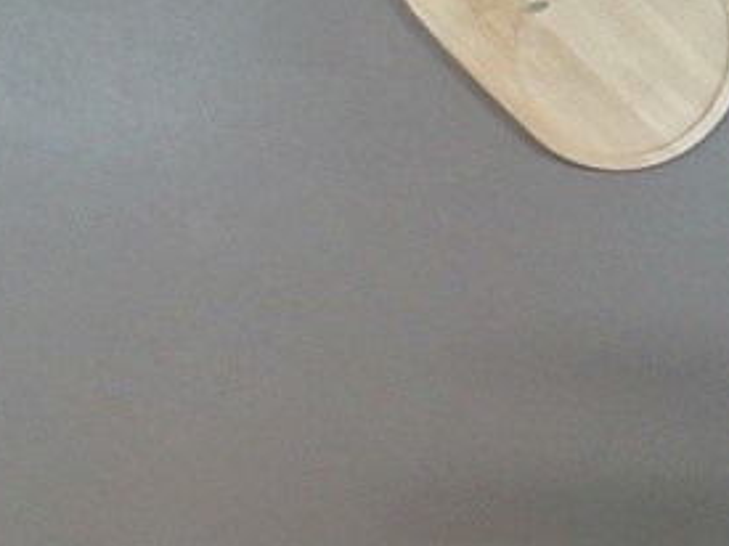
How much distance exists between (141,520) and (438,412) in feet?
0.623

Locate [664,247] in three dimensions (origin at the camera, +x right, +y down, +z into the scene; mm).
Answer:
(171, -14, 599)

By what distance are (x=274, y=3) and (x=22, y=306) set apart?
0.744 feet

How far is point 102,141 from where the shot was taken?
23.20 inches

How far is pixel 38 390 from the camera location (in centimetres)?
59.9

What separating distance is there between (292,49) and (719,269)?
0.899ft

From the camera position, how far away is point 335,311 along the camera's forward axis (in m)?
0.599

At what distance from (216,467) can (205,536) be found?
44 millimetres

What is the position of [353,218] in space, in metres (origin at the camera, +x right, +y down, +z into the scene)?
(-0.007, -0.030, 0.595)

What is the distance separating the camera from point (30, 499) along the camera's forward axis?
603 mm

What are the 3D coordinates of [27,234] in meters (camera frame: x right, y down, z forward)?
(-0.196, -0.022, 0.592)

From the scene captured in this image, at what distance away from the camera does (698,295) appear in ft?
1.973

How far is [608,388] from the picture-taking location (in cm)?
60.5

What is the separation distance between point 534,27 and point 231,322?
23.7 centimetres

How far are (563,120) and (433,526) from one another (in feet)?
0.809

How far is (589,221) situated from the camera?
59.8 cm

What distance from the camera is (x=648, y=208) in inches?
23.53

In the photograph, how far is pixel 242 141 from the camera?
0.591 meters
